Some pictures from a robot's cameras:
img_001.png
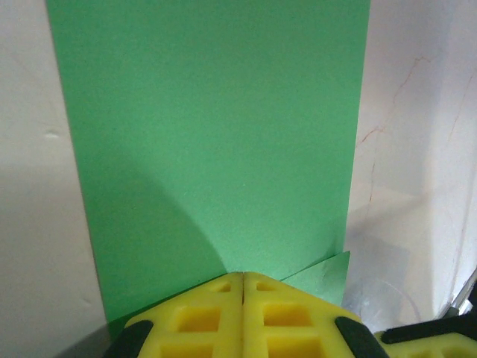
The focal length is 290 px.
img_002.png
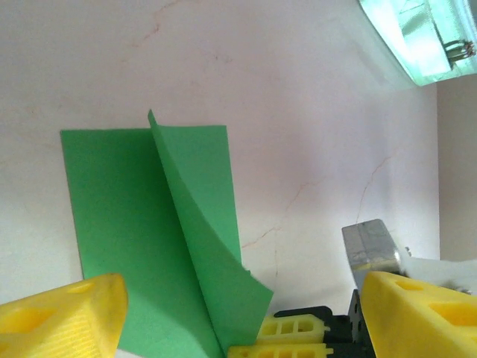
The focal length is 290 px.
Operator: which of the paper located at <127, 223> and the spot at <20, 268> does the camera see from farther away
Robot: The paper located at <127, 223> sits farther back.
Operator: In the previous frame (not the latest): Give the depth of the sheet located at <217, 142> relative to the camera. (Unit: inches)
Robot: Looks like 3.1in.
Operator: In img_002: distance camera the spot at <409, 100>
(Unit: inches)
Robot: 17.5in.
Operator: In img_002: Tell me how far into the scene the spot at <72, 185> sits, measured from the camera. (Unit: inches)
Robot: Approximately 5.4in.
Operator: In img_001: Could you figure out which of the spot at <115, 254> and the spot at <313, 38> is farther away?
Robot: The spot at <313, 38> is more distant.
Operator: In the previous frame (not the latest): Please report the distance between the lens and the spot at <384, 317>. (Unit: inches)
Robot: 8.2in from the camera.
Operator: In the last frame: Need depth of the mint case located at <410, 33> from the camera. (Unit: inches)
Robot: About 14.3in.
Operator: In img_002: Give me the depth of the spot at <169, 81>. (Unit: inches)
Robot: Around 6.9in.
